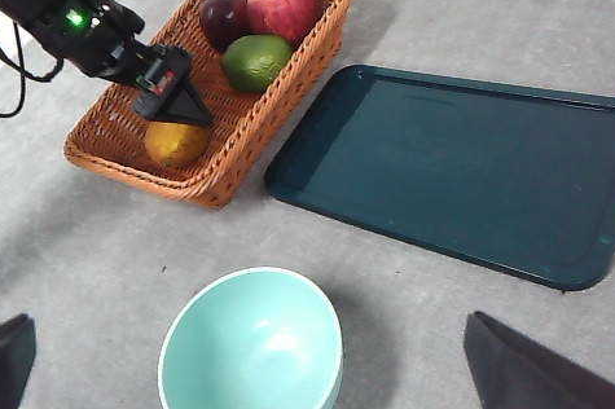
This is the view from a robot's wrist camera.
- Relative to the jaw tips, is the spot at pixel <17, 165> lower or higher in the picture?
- Higher
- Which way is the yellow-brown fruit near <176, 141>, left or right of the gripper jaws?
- Left
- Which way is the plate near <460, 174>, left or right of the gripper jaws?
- Right
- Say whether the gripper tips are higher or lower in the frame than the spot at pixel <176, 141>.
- Lower
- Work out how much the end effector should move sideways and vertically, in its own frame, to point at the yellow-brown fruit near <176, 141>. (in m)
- Left: 0.067 m and down: 0.078 m
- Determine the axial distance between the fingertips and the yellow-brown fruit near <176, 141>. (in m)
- 0.408 m
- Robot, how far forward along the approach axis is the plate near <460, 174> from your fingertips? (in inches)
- 12.4 in
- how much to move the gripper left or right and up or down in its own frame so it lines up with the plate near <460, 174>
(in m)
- Right: 0.159 m and down: 0.077 m
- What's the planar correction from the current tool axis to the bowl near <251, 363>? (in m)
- Right: 0.001 m and down: 0.184 m
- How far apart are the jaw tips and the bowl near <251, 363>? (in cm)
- 29.3 cm
